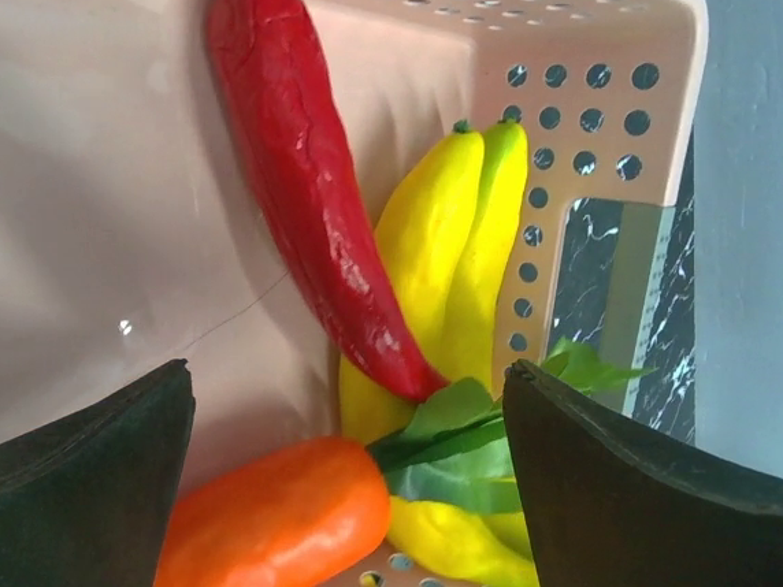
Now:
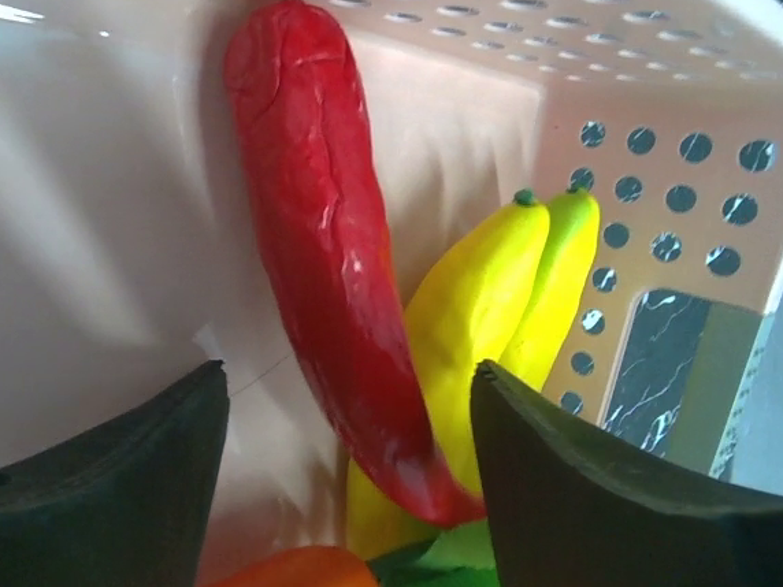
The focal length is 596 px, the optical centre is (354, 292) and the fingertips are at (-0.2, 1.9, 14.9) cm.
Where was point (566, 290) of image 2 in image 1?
[506, 207]
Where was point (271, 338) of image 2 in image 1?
[265, 262]
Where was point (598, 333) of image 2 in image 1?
[538, 244]
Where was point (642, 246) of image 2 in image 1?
[565, 165]
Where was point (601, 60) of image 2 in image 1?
[509, 7]
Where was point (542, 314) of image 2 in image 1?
[488, 227]
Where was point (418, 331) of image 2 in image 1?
[387, 243]
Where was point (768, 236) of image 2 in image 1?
[661, 140]
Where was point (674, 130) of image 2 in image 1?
[580, 63]
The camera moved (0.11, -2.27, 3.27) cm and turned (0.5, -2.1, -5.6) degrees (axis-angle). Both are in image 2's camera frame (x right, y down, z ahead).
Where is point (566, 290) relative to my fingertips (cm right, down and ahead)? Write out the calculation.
Match in image 1: (506, 207)
Lens distortion: small
With the camera's turn undone = (506, 207) rotated by (-0.5, 2.1, 5.6) degrees = (537, 228)
Parallax in y = 228 - 290 = -62 px
Pixels from centre = 228 - 292 = -64 px
Depth = (focal length * move down - pixels from centre * move ahead) / parallax = (596 * (-2.27) - (-64) * 3.27) / (-62) = (-1352.92 - (-209.28)) / (-62) = -1143.64 / (-62) = 18.4 cm
Right of the camera = (x - centre x) * depth / focal length = (566 - 354) * 18.4 / 596 = 6.5 cm
Down from the camera = (y - centre y) * depth / focal length = (290 - 292) * 18.4 / 596 = -0.1 cm
From the fingertips = (right, down, depth) - fingertips = (6.5, -0.1, 18.4) - (-0.2, 1.9, 14.9) = (6.7, -2.0, 3.5) cm
Between the fingers? no
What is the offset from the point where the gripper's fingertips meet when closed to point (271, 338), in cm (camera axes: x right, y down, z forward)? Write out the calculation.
Match in image 1: (265, 262)
Lens distortion: small
With the camera's turn undone = (265, 262) rotated by (-0.5, 2.1, 5.6) degrees = (290, 260)
Parallax in y = 260 - 338 = -78 px
Pixels from centre = 260 - 292 = -32 px
Depth = (focal length * move down - pixels from centre * move ahead) / parallax = (596 * (-2.27) - (-32) * 3.27) / (-78) = (-1352.92 - (-104.64)) / (-78) = -1248.28 / (-78) = 16.0 cm
Right of the camera = (x - centre x) * depth / focal length = (271 - 354) * 16.0 / 596 = -2.2 cm
Down from the camera = (y - centre y) * depth / focal length = (338 - 292) * 16.0 / 596 = 1.2 cm
From the fingertips = (right, down, depth) - fingertips = (-2.2, 1.2, 16.0) - (-0.2, 1.9, 14.9) = (-2.0, -0.7, 1.1) cm
Between the fingers? maybe
